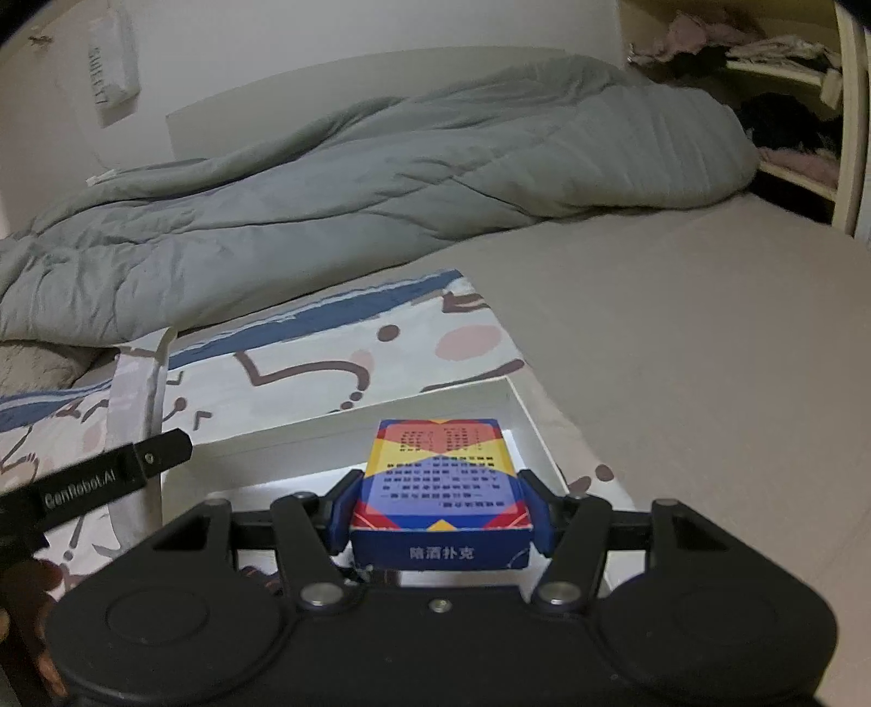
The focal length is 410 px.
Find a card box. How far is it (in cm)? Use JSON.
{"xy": [442, 484], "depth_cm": 12.4}
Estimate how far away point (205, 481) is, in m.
0.285
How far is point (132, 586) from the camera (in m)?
0.046
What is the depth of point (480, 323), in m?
0.398
